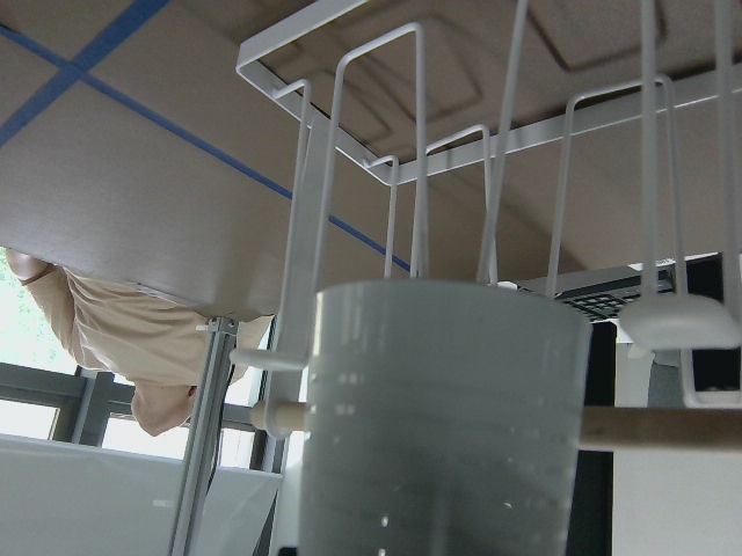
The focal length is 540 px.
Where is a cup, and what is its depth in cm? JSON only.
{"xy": [446, 385], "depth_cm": 10.6}
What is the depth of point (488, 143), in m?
0.29
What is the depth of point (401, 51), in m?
0.26
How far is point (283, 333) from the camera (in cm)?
22.0
